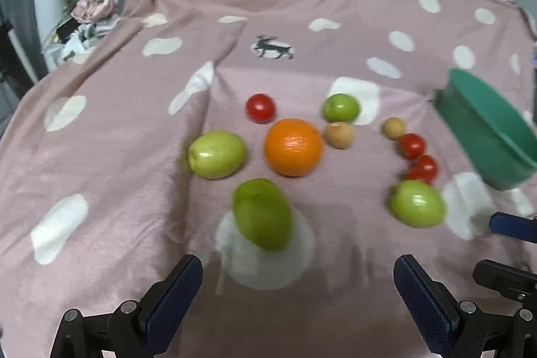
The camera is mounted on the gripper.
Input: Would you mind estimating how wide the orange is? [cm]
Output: roughly 4.5 centimeters
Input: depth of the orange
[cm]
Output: roughly 17.0 centimeters
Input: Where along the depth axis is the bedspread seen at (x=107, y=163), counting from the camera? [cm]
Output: roughly 16.5 centimeters
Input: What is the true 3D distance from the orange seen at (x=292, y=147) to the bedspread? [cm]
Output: roughly 16.9 centimeters
